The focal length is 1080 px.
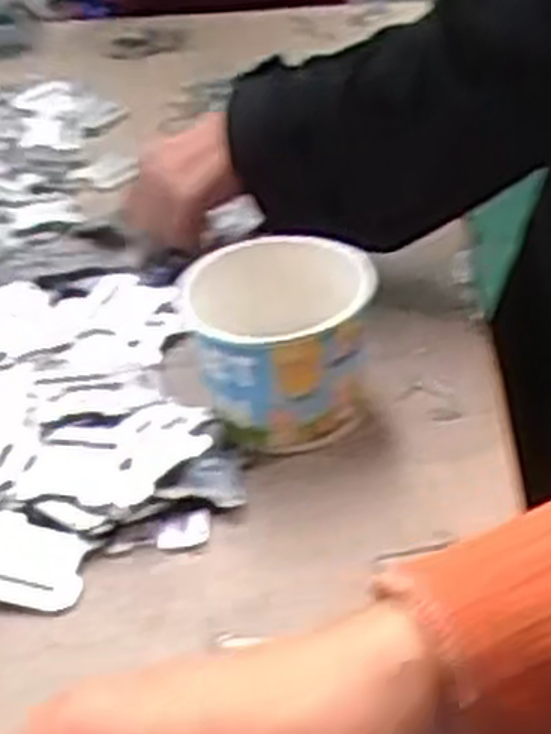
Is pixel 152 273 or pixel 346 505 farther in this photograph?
pixel 152 273

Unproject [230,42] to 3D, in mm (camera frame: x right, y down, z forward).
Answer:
(-41, -299, 1039)

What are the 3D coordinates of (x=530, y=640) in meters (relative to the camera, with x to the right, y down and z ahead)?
(0.064, 0.068, 0.262)

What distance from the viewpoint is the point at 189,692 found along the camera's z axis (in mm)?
251

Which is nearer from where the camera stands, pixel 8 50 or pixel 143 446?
pixel 143 446

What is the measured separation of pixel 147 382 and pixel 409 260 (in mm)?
178

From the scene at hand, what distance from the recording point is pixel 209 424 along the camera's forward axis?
533mm

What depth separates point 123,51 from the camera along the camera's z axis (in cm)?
100.0

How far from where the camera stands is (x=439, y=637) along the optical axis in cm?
25.8

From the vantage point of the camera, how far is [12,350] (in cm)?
56.8

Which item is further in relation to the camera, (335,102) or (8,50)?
(8,50)

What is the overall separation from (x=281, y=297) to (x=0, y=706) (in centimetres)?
24.4

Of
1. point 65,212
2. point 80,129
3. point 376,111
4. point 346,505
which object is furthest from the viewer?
point 80,129

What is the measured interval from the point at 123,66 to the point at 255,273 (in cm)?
48.5

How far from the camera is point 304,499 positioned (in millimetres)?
512

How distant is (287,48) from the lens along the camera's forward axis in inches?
40.51

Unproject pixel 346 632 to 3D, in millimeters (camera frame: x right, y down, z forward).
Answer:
(18, 66, 265)

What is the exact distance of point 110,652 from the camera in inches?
17.61

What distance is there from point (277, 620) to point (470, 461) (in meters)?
0.13

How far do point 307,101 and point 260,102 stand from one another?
29mm

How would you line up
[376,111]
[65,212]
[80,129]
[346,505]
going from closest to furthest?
[346,505] < [376,111] < [65,212] < [80,129]

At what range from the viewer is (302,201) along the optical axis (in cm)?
65.4

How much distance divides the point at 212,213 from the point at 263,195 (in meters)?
0.03
